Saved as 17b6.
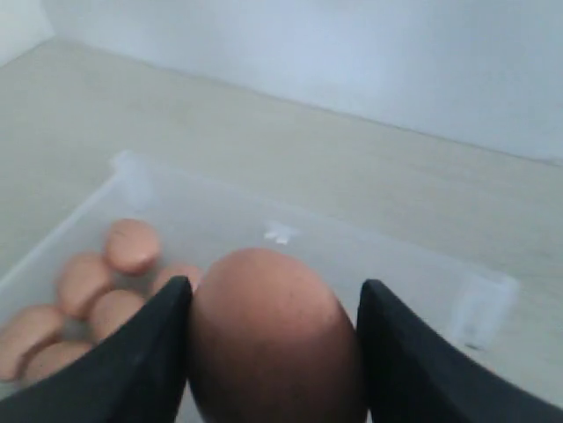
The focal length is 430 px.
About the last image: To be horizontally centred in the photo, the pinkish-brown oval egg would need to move right.
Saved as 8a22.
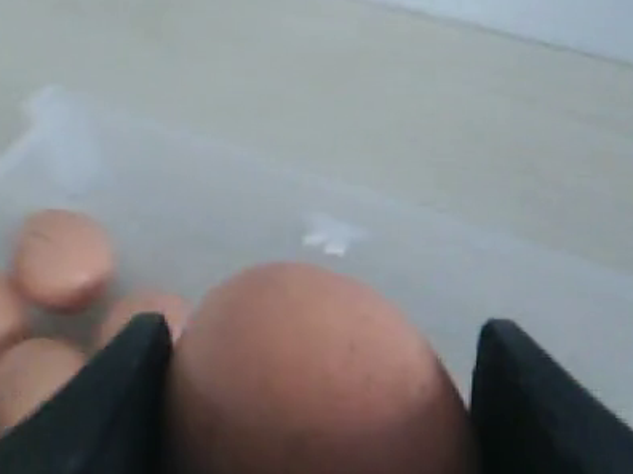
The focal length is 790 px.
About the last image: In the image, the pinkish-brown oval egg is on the left.
